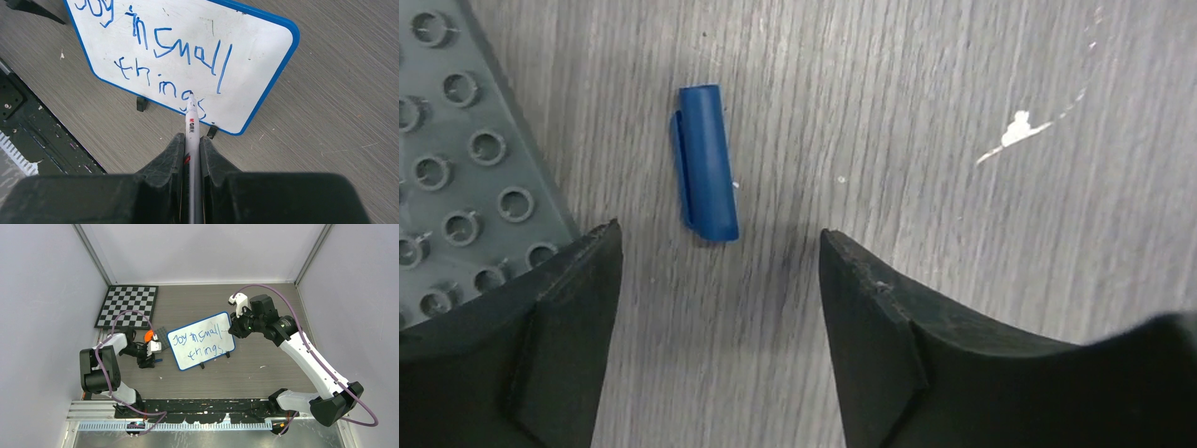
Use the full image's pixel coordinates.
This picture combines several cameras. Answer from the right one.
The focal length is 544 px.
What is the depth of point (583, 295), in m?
0.107
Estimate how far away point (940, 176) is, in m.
0.158
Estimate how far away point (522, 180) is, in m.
0.144
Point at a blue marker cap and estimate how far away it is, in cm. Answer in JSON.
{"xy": [705, 162], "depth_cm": 14.5}
